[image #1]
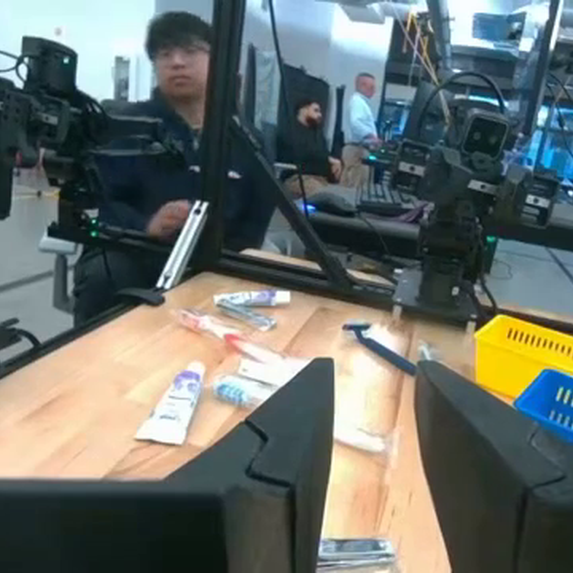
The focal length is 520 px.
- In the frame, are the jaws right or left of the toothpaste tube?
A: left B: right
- B: right
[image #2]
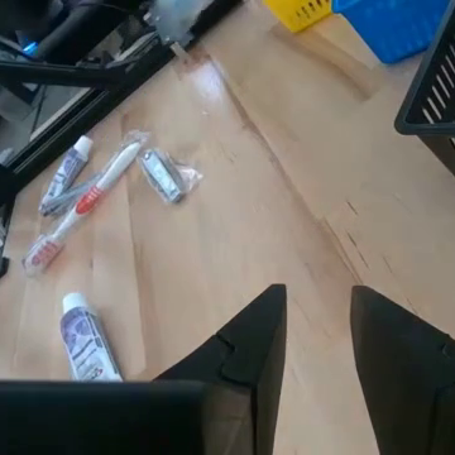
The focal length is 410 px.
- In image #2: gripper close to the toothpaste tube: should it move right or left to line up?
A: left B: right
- A: left
